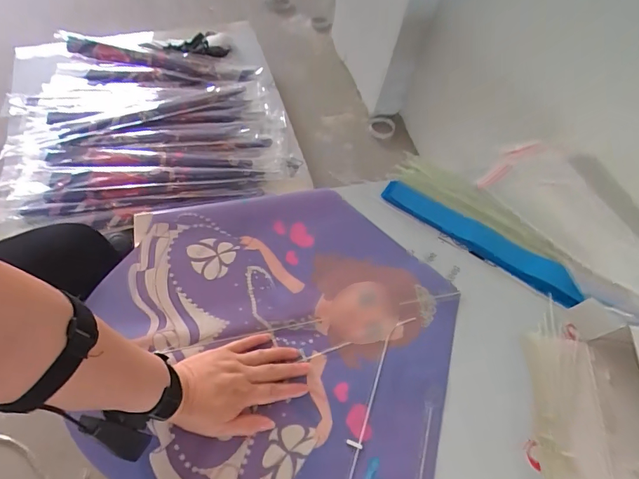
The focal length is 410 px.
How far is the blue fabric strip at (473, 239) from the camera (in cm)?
61.6
